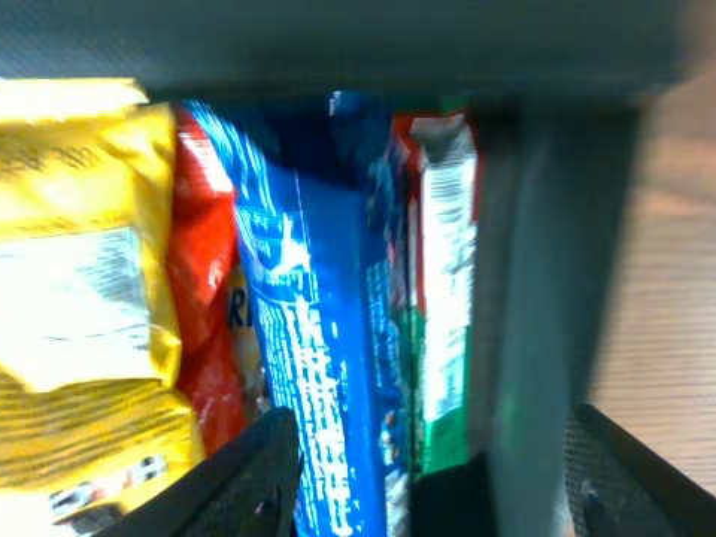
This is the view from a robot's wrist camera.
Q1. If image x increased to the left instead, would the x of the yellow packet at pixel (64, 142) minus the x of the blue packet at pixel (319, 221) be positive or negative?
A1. positive

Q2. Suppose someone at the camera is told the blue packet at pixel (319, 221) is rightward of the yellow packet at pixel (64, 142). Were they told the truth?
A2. yes

